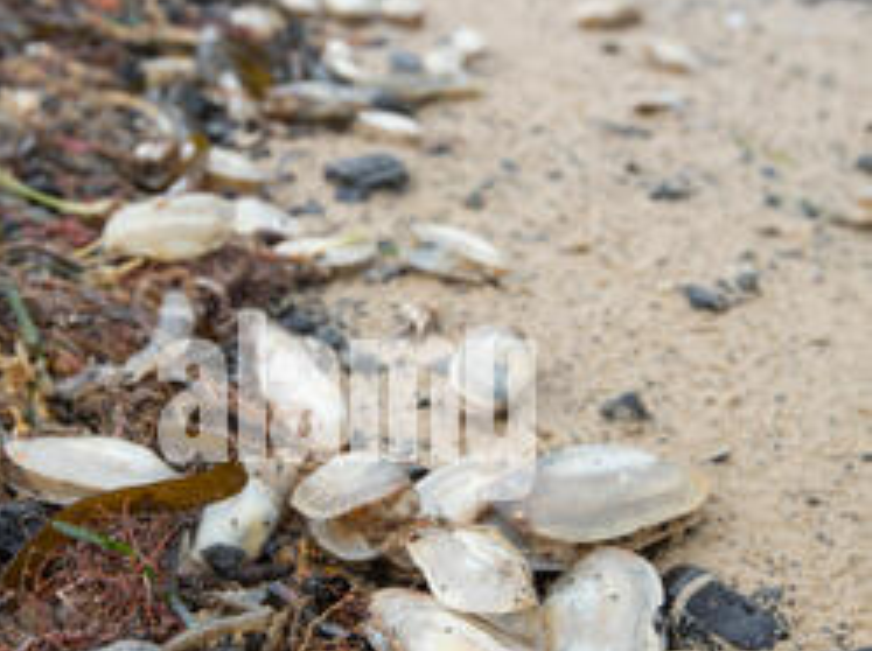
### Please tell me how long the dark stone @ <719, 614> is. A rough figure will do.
About 0.04 metres

